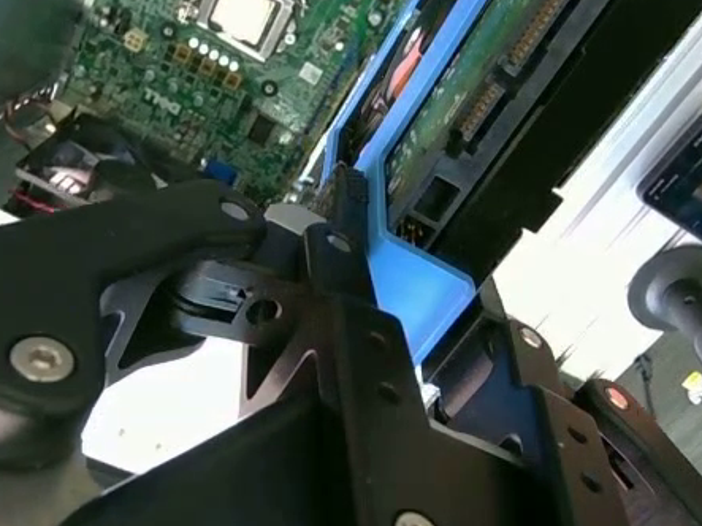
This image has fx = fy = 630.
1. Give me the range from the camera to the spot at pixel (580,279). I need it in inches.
20.5 in
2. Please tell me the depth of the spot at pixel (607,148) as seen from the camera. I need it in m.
0.465 m
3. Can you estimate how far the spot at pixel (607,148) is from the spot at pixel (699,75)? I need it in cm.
7.6 cm
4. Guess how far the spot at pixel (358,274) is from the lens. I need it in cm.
11.0 cm
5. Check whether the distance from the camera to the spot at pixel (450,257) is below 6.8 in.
Yep
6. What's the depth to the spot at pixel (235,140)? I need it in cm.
45.3 cm
